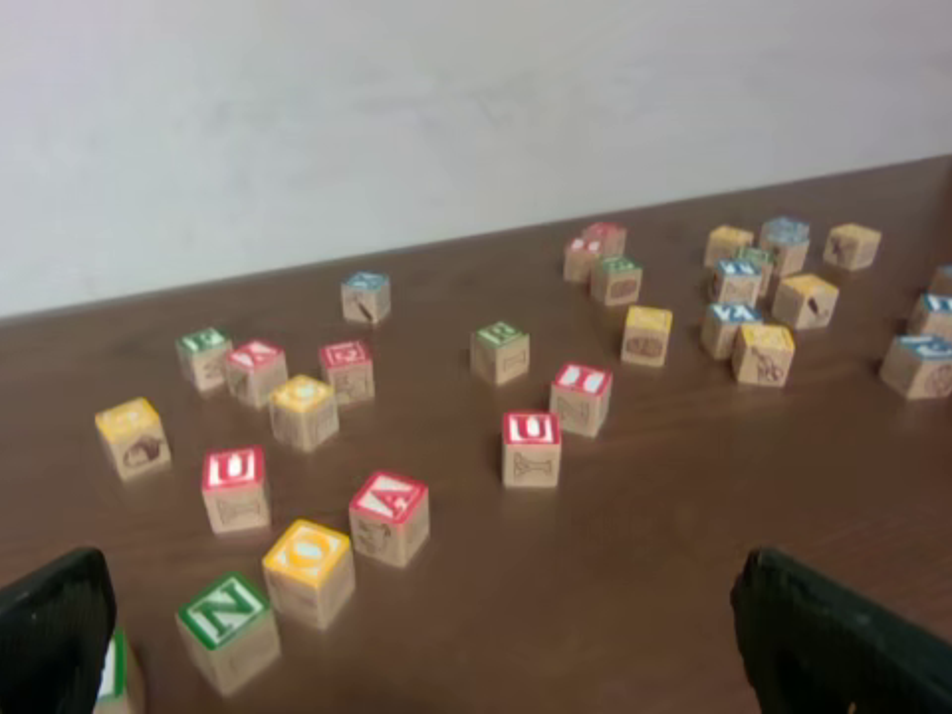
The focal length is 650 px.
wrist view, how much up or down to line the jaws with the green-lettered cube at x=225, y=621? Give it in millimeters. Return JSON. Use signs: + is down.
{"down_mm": 133}
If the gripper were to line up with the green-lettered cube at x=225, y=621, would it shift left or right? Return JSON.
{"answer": "left"}
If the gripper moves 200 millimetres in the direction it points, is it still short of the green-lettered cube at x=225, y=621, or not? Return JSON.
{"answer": false}
